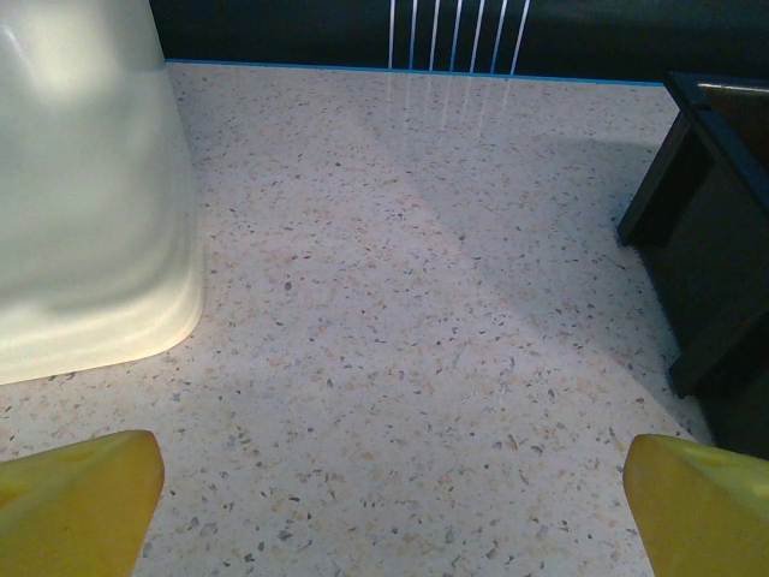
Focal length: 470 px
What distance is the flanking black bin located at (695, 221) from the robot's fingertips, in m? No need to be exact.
Straight-line range from the fingertips to the flanking black bin: 0.18 m.
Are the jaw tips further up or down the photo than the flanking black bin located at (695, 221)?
The jaw tips are further down in the photo.
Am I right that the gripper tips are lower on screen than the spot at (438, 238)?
Yes.
